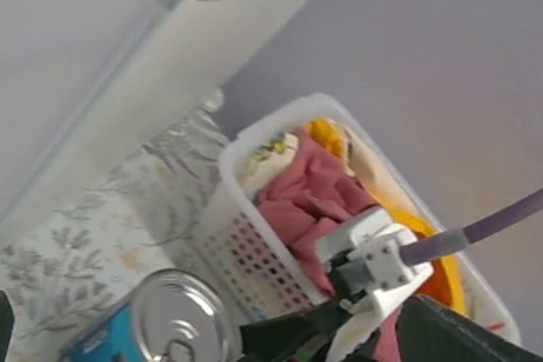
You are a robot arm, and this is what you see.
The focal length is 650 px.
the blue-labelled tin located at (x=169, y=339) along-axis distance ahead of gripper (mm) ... 122
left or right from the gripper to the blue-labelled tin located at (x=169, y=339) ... left
